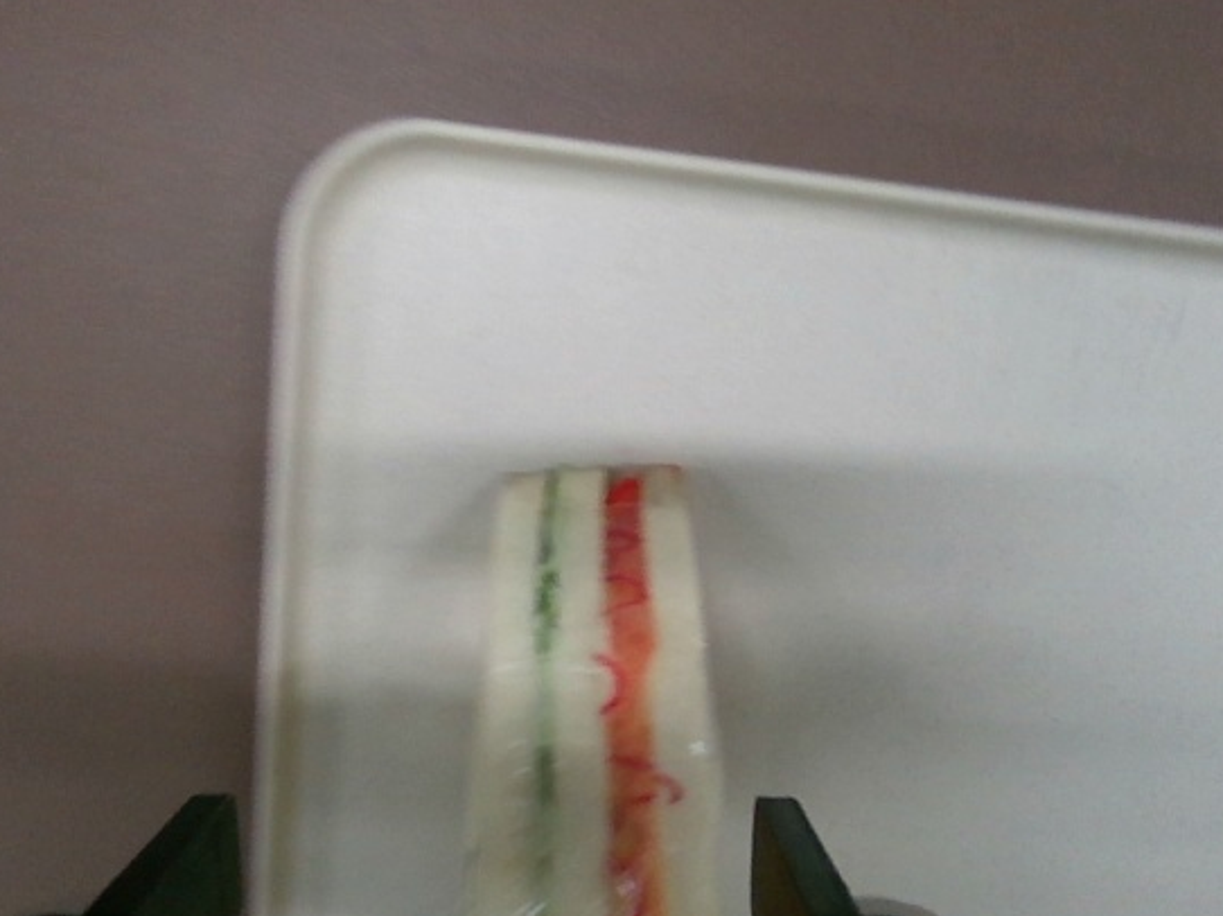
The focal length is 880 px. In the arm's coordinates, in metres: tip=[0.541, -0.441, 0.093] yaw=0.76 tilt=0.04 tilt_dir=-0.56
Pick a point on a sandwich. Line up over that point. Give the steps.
Sandwich: pixel (592, 754)
Going straight down, the gripper lands at: (507, 768)
Gap right in the picture ≈ 0.018 m
Gap up in the picture ≈ 0.003 m
Picture right, in the arm's axes = (cos(yaw), sin(yaw)) = (cos(0.76), sin(0.76)) = (0.725, 0.689)
Picture up, in the arm's axes = (-sin(yaw), cos(yaw)) = (-0.689, 0.725)
Move = gap right · picture right + gap up · picture up = 0.018 · (0.725, 0.689) + 0.003 · (-0.689, 0.725) = (0.011, 0.015) m
Goal = tip + move = (0.541, -0.441) + (0.011, 0.015) = (0.552, -0.426) m
Length of the move = √(0.011² + 0.015²) = 0.019 m
Lined up before moving (within 0.02 m)? 0.019 < 0.02, so yes
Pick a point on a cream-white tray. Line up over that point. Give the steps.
Cream-white tray: pixel (924, 359)
Going straight down, the gripper lands at: (507, 768)
Gap right in the picture ≈ 0.109 m
Gap up in the picture ≈ 0.080 m
Picture right, in the arm's axes = (cos(yaw), sin(yaw)) = (cos(0.76), sin(0.76)) = (0.725, 0.689)
Picture up, in the arm's axes = (-sin(yaw), cos(yaw)) = (-0.689, 0.725)
Move = gap right · picture right + gap up · picture up = 0.109 · (0.725, 0.689) + 0.080 · (-0.689, 0.725) = (0.024, 0.133) m
Goal = tip + move = (0.541, -0.441) + (0.024, 0.133) = (0.565, -0.308) m
Length of the move = √(0.024² + 0.133²) = 0.135 m
Lined up before moving (within 0.02 m)? 0.135 ≥ 0.02, so no
